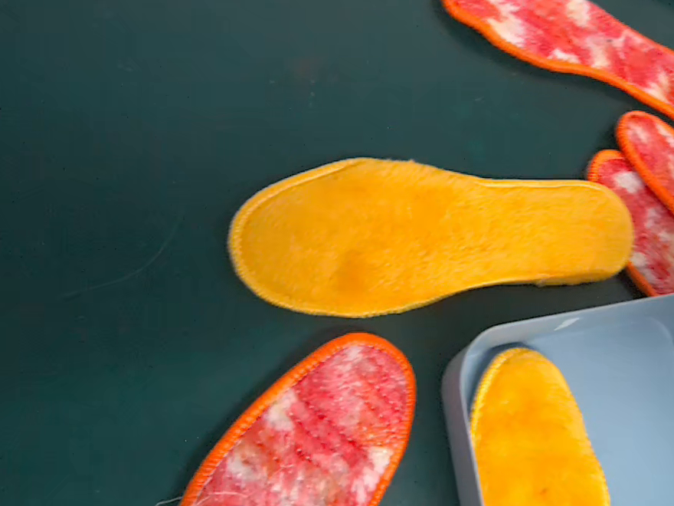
Looking at the spot at pixel x=93, y=473 and the spot at pixel x=317, y=201, the camera sits closer to the spot at pixel x=93, y=473.
The spot at pixel x=317, y=201 and the spot at pixel x=48, y=8 sit about 14.6 centimetres from each other.
The camera is separated from the spot at pixel x=432, y=400 by 26.3 centimetres.
The image puts the spot at pixel x=90, y=24 at a depth of 27.9 centimetres.
Seen from the camera, the spot at pixel x=47, y=343 lies at a depth of 24.0 centimetres.
The spot at pixel x=429, y=276 sits 27.2 centimetres from the camera.
The estimated depth of the spot at pixel x=48, y=8 from the camera is 27.7 centimetres.
